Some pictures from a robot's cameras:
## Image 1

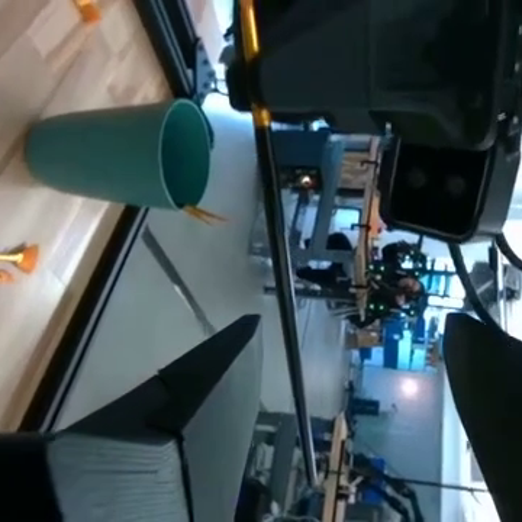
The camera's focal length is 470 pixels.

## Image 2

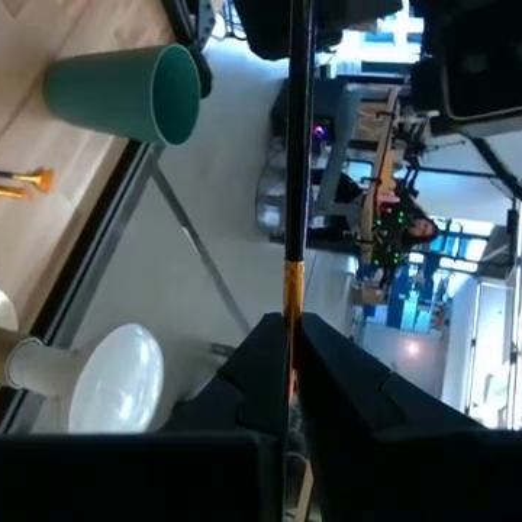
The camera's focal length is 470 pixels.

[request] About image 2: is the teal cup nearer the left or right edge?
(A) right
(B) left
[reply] (B)
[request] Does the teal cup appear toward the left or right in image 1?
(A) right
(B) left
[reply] (B)
